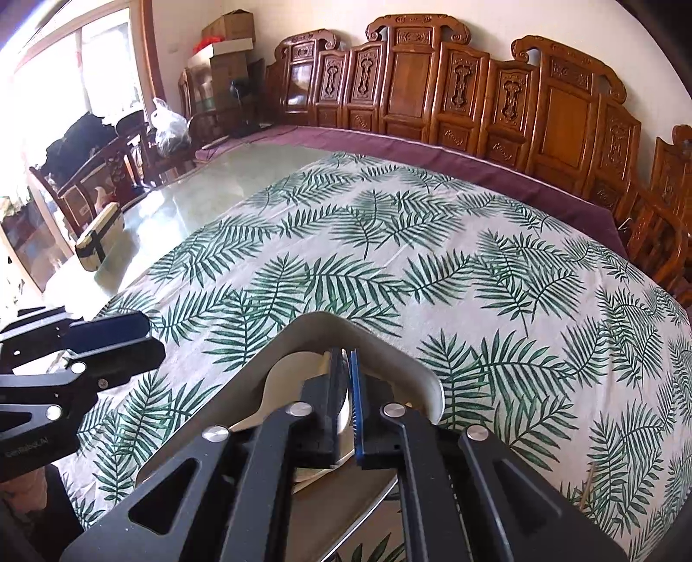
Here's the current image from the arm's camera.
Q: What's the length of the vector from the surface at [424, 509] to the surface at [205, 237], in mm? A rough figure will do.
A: Approx. 422 mm
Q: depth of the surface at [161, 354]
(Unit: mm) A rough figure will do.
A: Approx. 111 mm
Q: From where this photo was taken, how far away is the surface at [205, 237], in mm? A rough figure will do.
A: Approx. 368 mm
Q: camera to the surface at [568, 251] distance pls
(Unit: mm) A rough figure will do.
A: Approx. 309 mm
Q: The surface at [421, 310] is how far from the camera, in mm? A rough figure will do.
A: Approx. 255 mm
